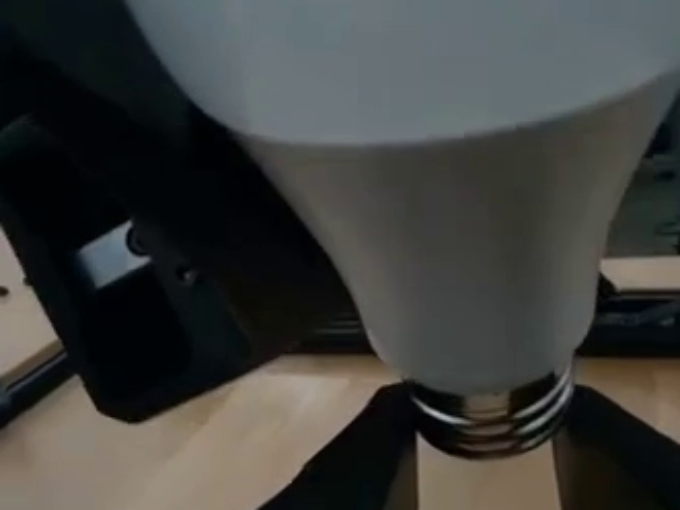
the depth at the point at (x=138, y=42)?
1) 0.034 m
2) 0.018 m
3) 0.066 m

3

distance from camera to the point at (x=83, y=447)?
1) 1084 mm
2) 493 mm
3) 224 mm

2

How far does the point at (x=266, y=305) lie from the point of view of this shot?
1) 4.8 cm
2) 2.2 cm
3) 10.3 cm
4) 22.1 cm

3

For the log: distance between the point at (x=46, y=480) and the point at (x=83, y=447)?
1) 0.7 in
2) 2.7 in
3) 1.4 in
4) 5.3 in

3

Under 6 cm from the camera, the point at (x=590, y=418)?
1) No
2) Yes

1

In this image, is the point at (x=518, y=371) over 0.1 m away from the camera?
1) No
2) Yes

1

